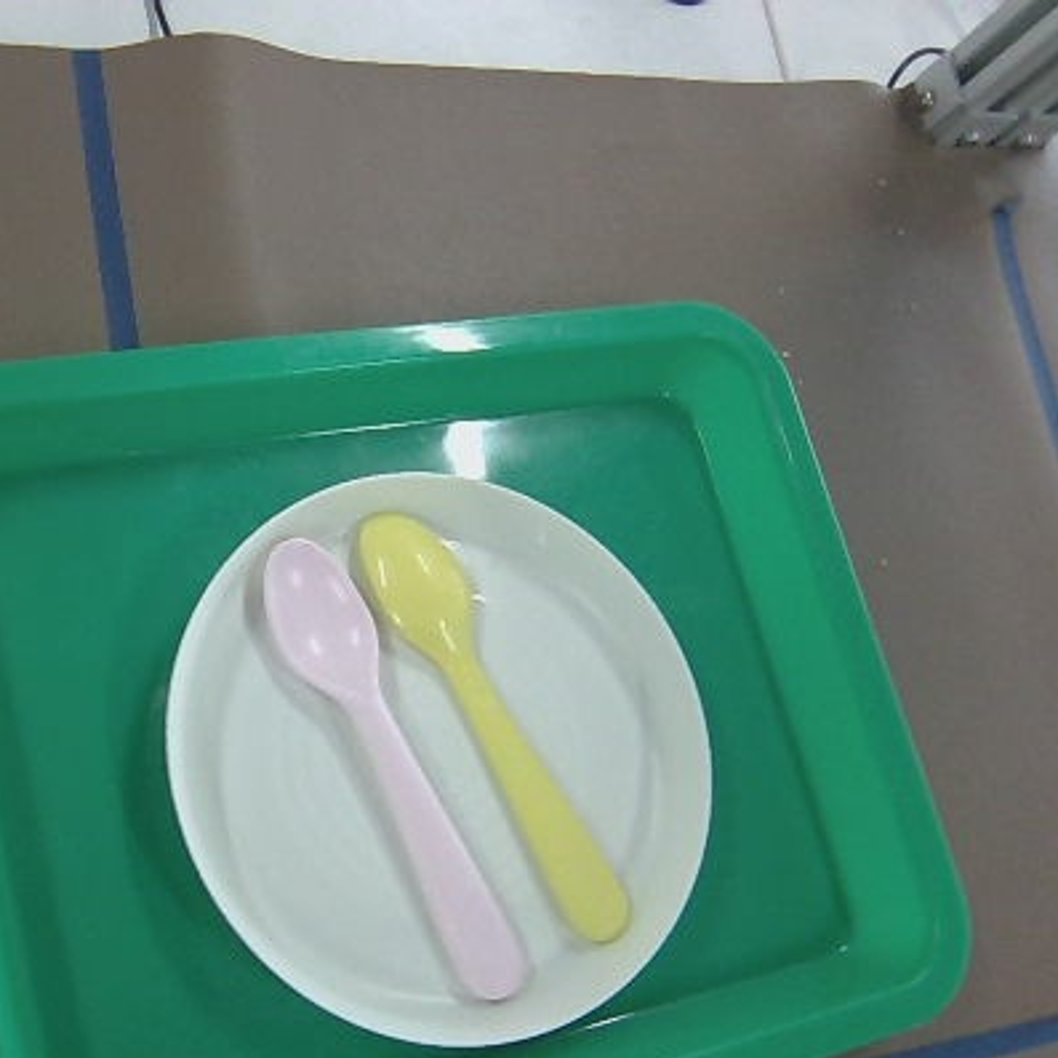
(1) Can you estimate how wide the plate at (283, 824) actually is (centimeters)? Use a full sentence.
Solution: The plate at (283, 824) is roughly 17.1 centimeters across.
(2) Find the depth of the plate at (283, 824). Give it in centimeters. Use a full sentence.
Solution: The camera is separated from the plate at (283, 824) by 38.6 centimeters.
